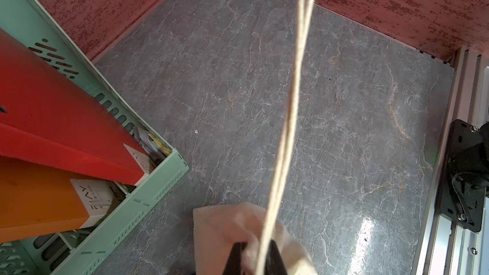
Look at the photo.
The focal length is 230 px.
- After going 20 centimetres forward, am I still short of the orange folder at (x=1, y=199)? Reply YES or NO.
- NO.
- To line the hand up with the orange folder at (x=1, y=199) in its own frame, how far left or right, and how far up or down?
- 0.24 metres to the left and 0.07 metres down.
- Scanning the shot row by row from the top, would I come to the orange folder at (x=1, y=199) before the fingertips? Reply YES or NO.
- YES.
